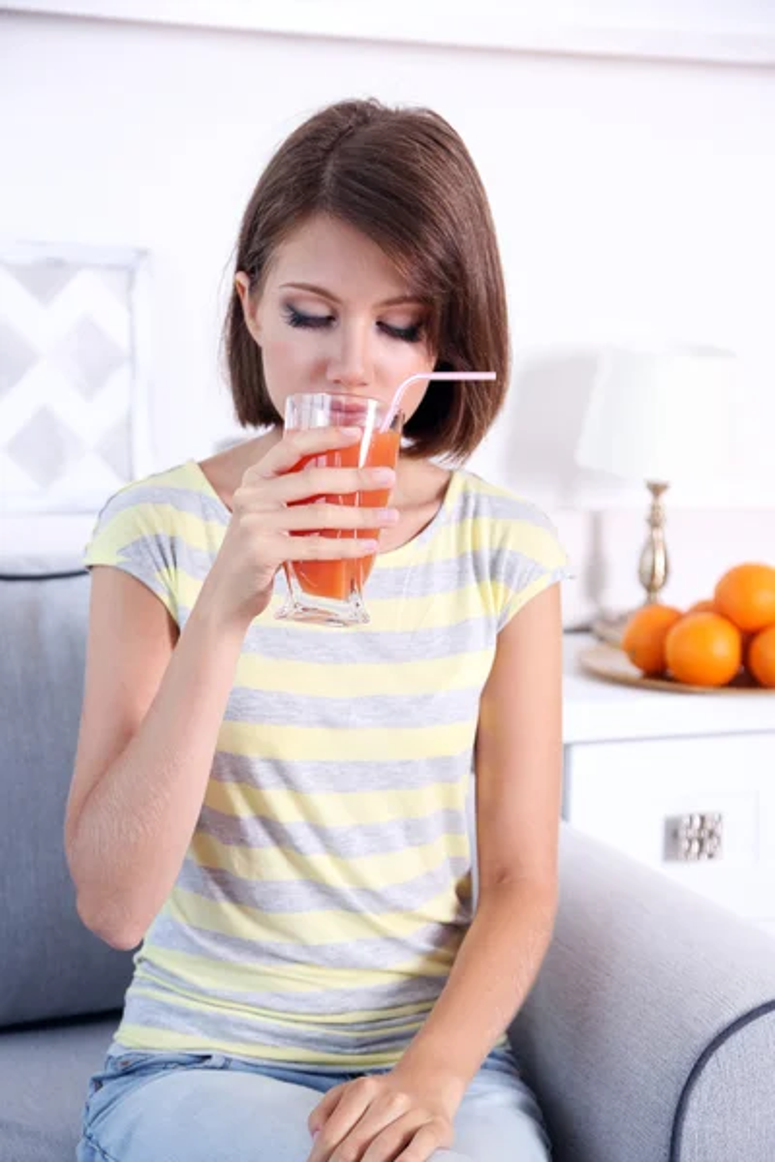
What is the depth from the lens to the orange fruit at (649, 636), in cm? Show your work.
Opposite edges: (661, 603), (640, 672)
Actual size across the view ≈ 10.4 cm
Size in pixels = √((661 - 640)² + (672 - 603)²) = 72 px
Focal length ≈ 1490 px
Distance from the camera = focal length · actual size / size in pixels = 1490 · 10.4 / 72 = 215.2 cm
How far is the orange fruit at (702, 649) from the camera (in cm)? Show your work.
Opposite edges: (663, 649), (742, 649)
Actual size across the view ≈ 10.9 cm
Size in pixels = 742 - 663 = 79 px
Distance from the camera = focal length · actual size / size in pixels = 1490 · 10.9 / 79 = 205.6 cm
